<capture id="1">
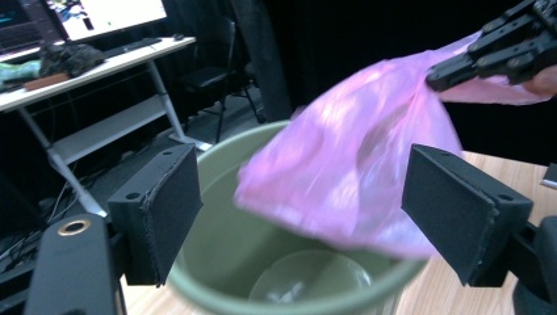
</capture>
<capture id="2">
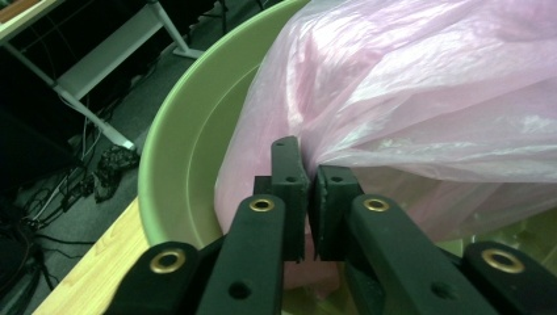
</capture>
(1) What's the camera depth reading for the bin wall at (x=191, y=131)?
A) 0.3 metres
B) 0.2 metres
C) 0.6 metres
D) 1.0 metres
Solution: B)
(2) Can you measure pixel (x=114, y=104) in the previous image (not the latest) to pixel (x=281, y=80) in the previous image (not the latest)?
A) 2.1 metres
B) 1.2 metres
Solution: B)
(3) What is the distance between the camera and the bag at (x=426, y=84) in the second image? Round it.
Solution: 0.1 metres
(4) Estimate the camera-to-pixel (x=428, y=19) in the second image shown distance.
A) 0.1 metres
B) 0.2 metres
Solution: A)
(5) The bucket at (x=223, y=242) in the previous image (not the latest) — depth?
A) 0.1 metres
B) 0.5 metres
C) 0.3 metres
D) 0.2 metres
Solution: C)
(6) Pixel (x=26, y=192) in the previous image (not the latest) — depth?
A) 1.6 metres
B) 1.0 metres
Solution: A)
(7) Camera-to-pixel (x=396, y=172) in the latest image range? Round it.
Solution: 0.1 metres
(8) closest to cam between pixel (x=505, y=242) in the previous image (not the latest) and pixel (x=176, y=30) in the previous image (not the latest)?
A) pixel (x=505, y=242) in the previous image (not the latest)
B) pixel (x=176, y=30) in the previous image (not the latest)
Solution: A)
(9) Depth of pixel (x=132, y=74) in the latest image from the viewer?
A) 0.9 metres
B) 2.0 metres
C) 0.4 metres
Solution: B)
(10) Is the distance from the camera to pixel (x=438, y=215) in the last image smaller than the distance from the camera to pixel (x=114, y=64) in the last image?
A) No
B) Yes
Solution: B)
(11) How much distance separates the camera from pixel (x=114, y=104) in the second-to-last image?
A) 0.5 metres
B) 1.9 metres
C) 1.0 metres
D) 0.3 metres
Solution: B)
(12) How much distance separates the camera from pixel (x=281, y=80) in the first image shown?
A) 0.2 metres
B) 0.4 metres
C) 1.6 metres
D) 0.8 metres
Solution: C)
